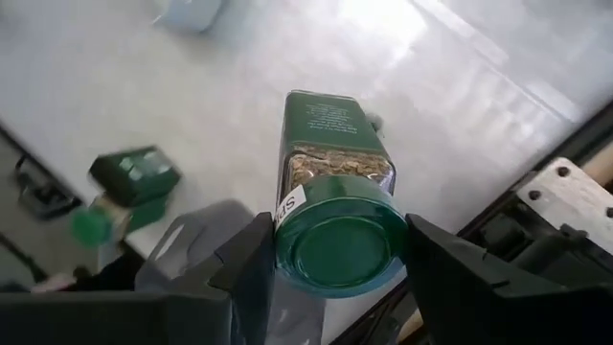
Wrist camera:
(1) Q: Based on the wrist camera image, which vertical direction must the end effector shift to point directly at the green round-capped jar near (335, 192)?
Solution: up
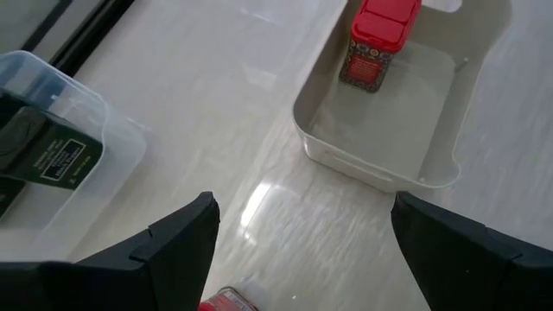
(2) Q: Based on the wrist camera image, which vertical direction must the end effector shift to point directly at the red-capped spice near (376, 39)?
Solution: up
